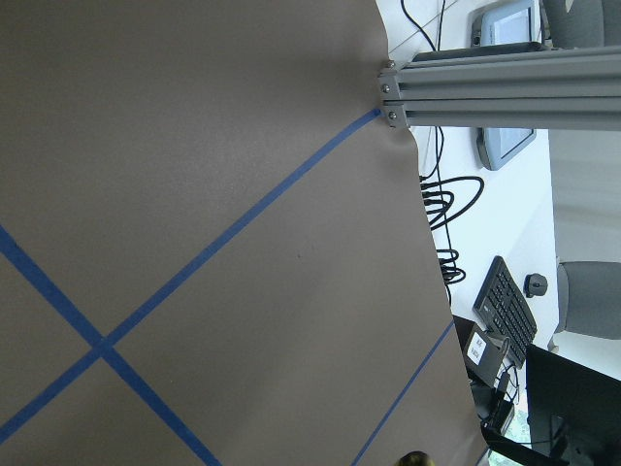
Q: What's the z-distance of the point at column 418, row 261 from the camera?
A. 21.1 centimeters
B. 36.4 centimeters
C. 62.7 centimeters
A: C. 62.7 centimeters
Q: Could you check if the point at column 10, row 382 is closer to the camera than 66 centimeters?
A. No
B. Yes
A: B. Yes
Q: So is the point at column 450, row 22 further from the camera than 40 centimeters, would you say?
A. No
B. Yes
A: B. Yes
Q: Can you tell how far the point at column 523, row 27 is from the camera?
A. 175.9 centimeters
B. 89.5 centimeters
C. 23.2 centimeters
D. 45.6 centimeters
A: B. 89.5 centimeters
